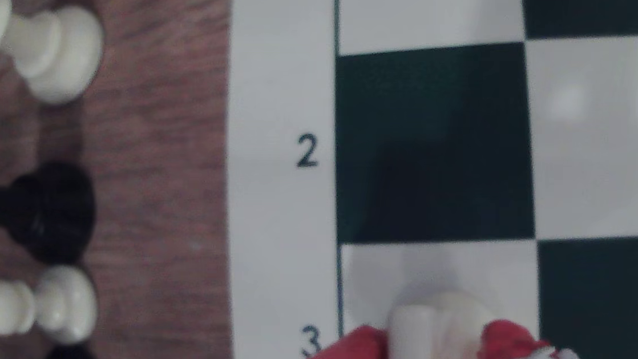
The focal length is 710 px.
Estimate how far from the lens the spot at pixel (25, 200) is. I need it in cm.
Roughly 14.1 centimeters.

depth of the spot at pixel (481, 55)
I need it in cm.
Roughly 12.9 centimeters.

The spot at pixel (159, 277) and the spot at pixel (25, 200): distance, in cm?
Roughly 3.6 centimeters.

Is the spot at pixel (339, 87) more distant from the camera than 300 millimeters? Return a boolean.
False

